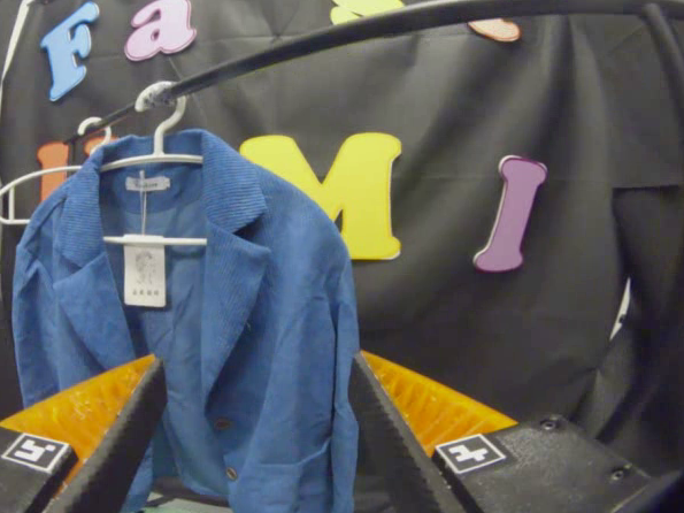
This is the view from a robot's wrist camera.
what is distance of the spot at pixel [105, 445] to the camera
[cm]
It's roughly 7.6 centimetres from the lens.
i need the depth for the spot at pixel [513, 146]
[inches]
Around 29.4 inches.
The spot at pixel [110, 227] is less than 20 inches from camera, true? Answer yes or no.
yes
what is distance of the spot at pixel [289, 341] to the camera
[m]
Estimated at 0.363 metres.
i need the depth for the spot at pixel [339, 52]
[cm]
74.5 centimetres from the camera.
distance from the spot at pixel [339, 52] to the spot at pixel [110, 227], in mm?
Looks like 691 millimetres.
